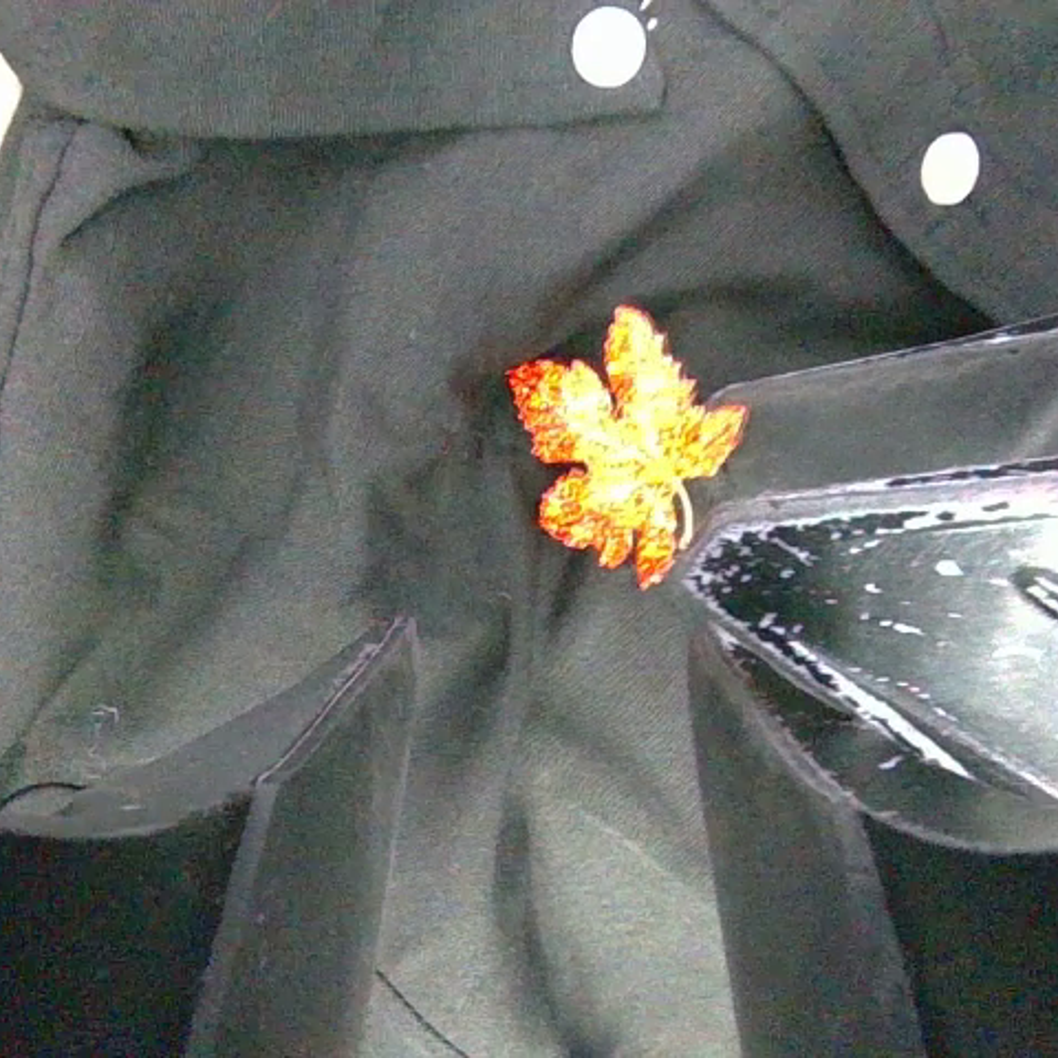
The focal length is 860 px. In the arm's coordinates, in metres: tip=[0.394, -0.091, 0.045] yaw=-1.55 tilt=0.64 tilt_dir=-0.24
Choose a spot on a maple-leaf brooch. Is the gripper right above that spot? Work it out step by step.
Maple-leaf brooch: pixel (624, 441)
Spot straight below the gripper: (529, 602)
Gap right in the picture ≈ 0.015 m
Gap up in the picture ≈ 0.034 m
Picture right, in the arm's axes = (cos(yaw), sin(yaw)) = (cos(-1.55), sin(-1.55)) = (0.021, -1.000)
Picture up, in the arm's axes = (-sin(yaw), cos(yaw)) = (1.000, 0.021)
Move = gap right × picture right + gap up × picture up = 0.015 × (0.021, -1.000) + 0.034 × (1.000, 0.021) = (0.034, -0.014) m
Target = tip + move = (0.394, -0.091) + (0.034, -0.014) = (0.428, -0.105) m
Length of the move = √(0.034² + (-0.014)²) = 0.037 m
Lined up (within 0.02 m)? 0.037 ≥ 0.02, so no
